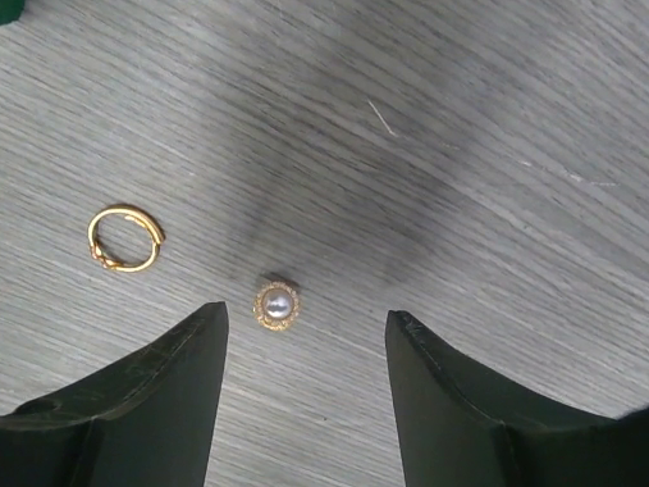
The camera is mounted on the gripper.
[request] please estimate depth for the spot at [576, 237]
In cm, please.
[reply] 15.6
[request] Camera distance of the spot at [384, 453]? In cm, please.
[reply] 20.1
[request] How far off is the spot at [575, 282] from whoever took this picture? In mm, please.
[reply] 164
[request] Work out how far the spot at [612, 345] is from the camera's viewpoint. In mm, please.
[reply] 177
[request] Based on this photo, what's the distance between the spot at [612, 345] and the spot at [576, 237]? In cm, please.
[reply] 4.9
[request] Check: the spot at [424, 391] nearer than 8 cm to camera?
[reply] No.
